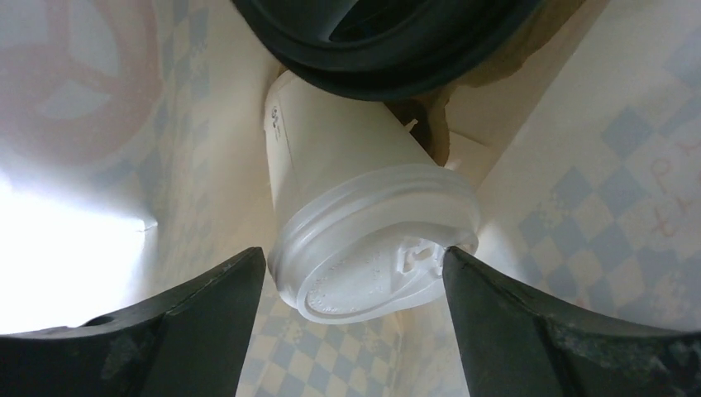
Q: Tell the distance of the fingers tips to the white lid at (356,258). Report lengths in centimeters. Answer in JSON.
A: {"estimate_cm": 1.8}
